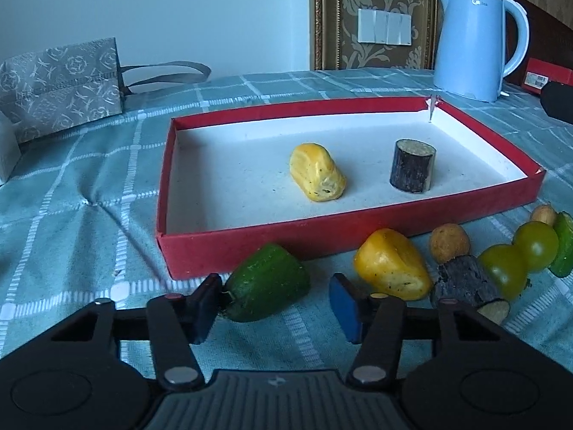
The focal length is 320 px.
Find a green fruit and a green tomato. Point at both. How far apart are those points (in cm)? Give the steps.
Green fruit: pixel (271, 279), depth: about 14.2 cm
Green tomato: pixel (502, 261), depth: about 14.1 cm
Difference across the image: about 12.5 cm
Depth difference = 14.2 - 14.1 = 0.1 cm
Straight-line distance = sqrt(difference across the image^2 + depth difference^2) = sqrt(12.5^2 + 0.1^2) = 12.5 cm
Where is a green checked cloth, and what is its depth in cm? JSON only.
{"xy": [64, 236], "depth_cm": 20.1}
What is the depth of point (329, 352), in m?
0.136
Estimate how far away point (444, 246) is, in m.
0.170
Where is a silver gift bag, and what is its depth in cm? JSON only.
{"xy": [47, 91], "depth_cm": 35.4}
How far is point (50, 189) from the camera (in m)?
0.260
